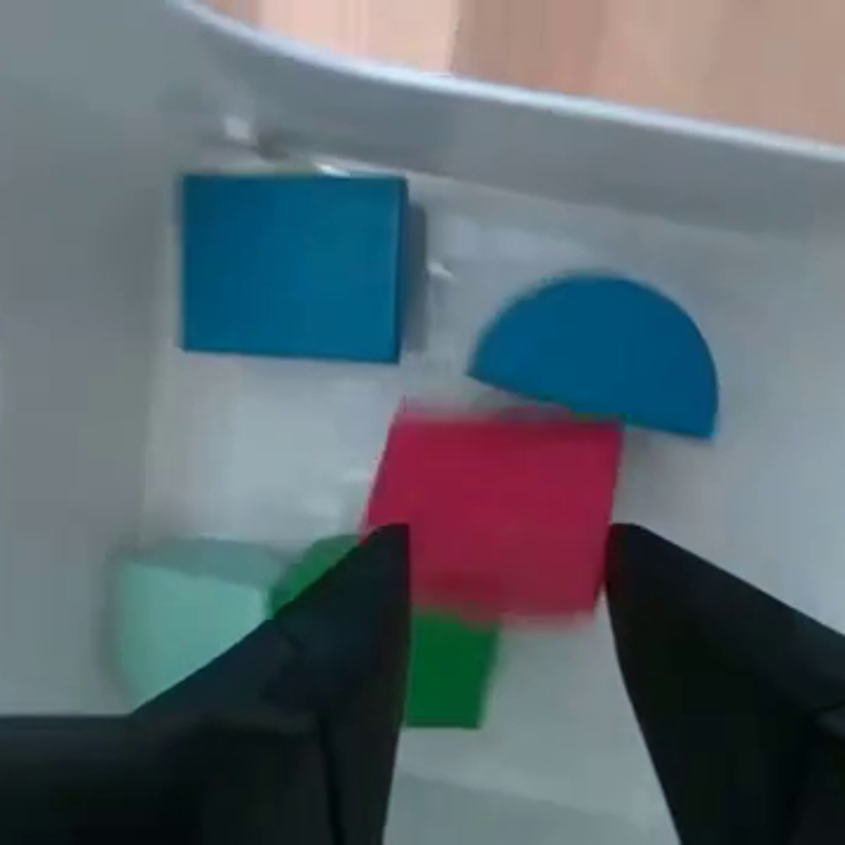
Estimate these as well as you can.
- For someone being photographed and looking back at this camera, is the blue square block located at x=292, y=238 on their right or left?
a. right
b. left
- a
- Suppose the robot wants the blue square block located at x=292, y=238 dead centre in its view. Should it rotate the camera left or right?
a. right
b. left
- b
